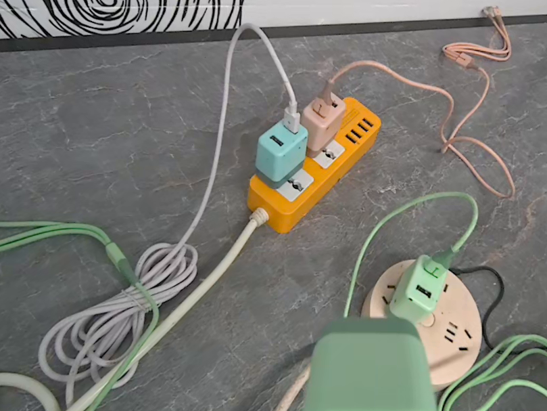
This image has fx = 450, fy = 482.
Figure out whether point column 49, row 15 or point column 86, row 387 is nearer the camera. point column 86, row 387
Quick one: depth of point column 230, row 370? No need to be exact. 14 in
How far from the camera would you say point column 218, row 308 is? No need to be exact. 15 in
Find the difference in distance from the camera, point column 275, row 111 versus point column 391, row 308. No need to be exact. 6 in
What's the depth to point column 55, row 26? No need to be exact. 21 in
